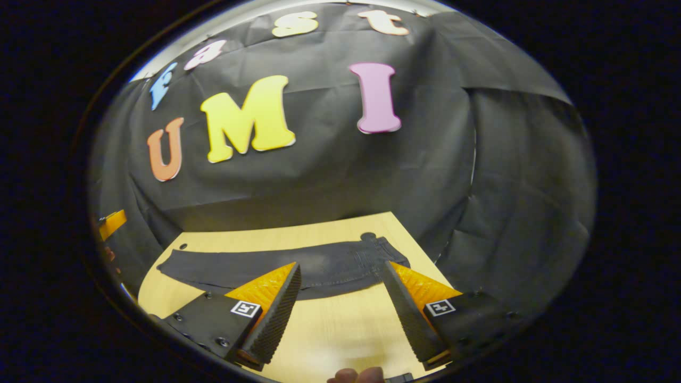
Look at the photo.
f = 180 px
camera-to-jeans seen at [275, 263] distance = 45 centimetres.
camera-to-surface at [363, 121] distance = 48 centimetres.
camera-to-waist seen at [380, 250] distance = 47 centimetres.
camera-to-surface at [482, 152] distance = 53 centimetres.
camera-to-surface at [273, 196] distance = 58 centimetres.
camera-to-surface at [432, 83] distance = 41 centimetres.
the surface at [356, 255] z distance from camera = 46 centimetres.
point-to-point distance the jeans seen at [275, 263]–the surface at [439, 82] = 89 centimetres.
